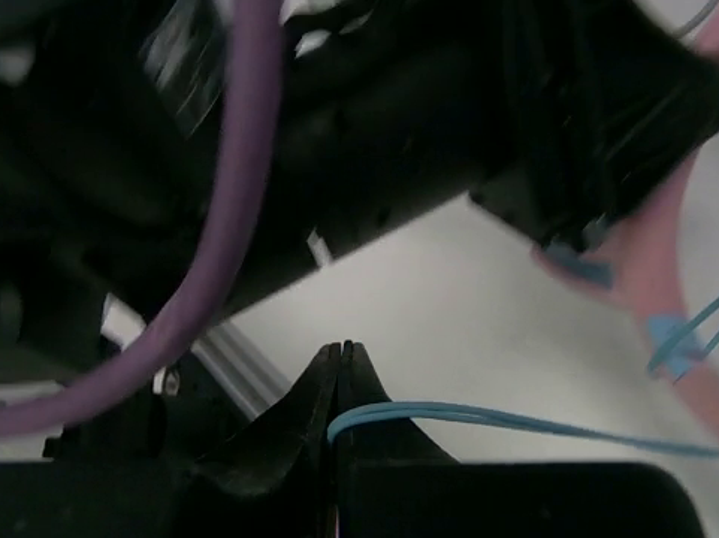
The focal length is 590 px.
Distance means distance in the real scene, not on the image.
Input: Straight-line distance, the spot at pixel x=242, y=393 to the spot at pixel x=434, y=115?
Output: approx 0.378 m
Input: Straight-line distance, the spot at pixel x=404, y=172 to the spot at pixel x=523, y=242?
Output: approx 0.212 m
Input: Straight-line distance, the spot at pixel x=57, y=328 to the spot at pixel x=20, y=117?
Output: approx 0.083 m
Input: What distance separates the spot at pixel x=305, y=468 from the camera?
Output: Its depth is about 0.076 m.
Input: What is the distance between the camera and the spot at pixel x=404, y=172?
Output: It's about 0.151 m away.
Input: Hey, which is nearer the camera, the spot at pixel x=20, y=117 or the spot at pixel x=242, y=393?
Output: The spot at pixel x=20, y=117.
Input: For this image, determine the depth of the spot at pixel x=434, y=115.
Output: Close to 0.148 m.
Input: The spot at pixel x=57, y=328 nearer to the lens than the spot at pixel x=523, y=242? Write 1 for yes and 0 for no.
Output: 1
